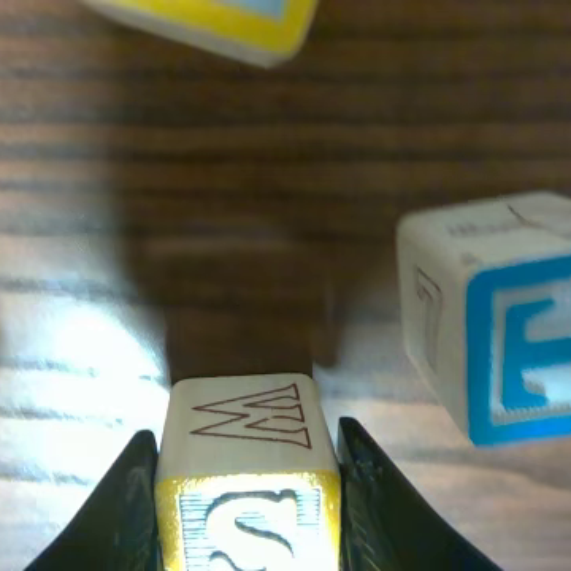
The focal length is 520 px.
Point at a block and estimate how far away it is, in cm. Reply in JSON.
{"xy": [541, 278], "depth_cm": 7.0}
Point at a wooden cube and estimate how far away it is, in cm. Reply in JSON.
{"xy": [248, 481], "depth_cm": 8.0}
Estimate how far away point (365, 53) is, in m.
0.088
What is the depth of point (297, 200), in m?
0.096
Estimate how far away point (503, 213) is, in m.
0.088
